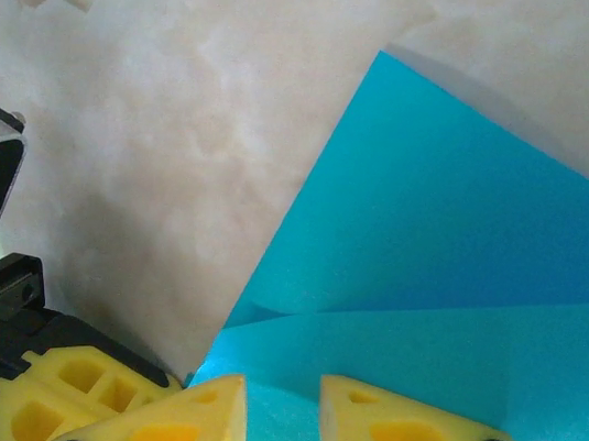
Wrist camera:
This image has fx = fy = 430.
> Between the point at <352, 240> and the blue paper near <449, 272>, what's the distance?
1.8 centimetres.
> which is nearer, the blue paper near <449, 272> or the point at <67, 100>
The blue paper near <449, 272>.
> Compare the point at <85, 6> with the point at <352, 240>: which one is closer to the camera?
The point at <352, 240>.
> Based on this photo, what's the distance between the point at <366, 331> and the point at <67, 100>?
11.3 centimetres.
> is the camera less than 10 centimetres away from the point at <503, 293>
Yes.
